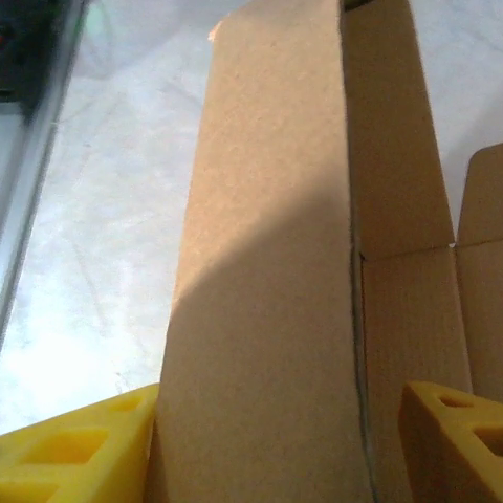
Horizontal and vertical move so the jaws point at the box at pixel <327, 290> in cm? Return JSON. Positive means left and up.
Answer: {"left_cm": -0.6, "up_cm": 3.6}
